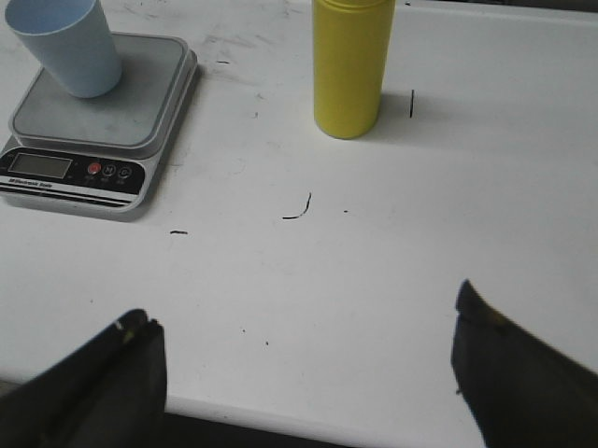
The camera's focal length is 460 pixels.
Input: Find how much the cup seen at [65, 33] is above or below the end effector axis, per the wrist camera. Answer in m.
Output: 0.076 up
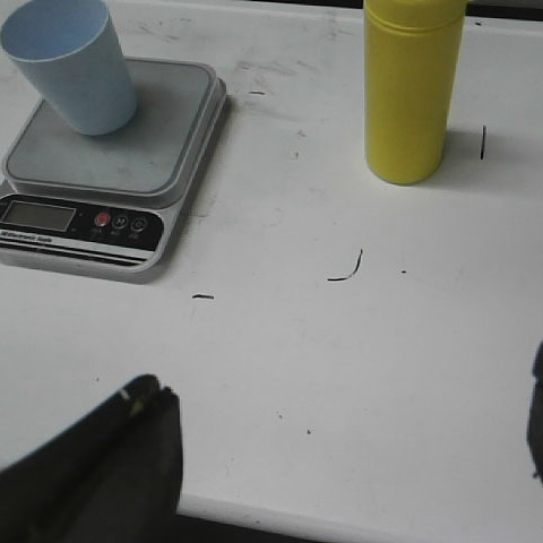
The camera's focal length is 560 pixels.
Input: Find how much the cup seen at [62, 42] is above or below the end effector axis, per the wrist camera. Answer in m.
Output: 0.075 up
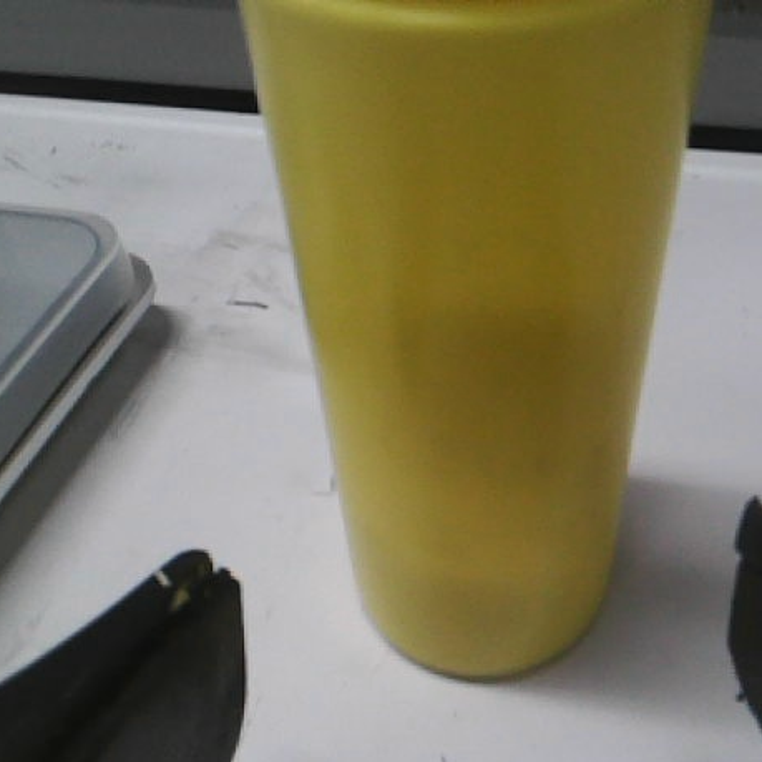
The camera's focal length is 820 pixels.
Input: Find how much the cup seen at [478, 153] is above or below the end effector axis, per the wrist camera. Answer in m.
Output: 0.061 up
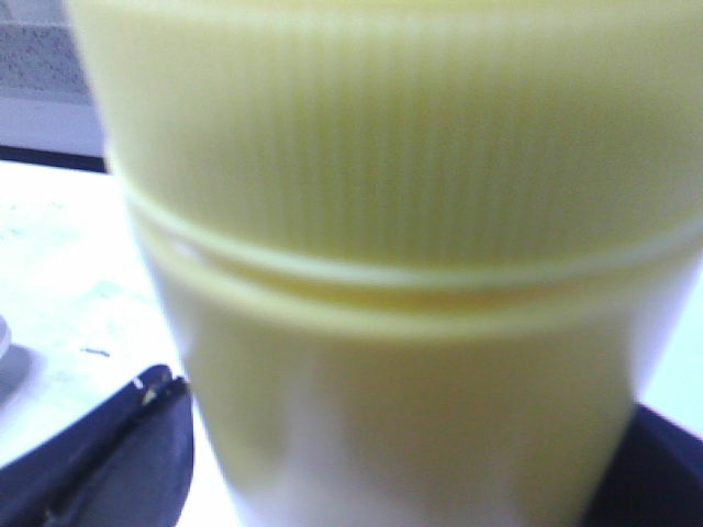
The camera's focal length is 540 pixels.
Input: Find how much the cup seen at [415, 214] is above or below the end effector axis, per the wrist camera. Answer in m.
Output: 0.035 up
